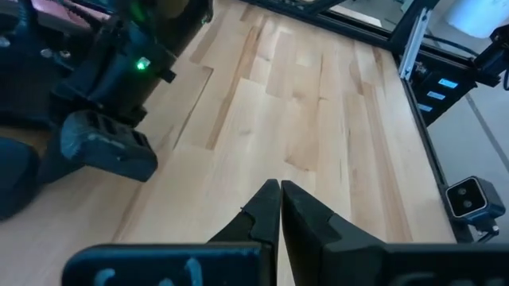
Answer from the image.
> Estimate how much forward motion is left before the fingertips draw level with the black slide at x=18, y=154.
11.5 centimetres.
> From the wrist camera, does the black slide at x=18, y=154 show up left or right of the gripper?
Left.
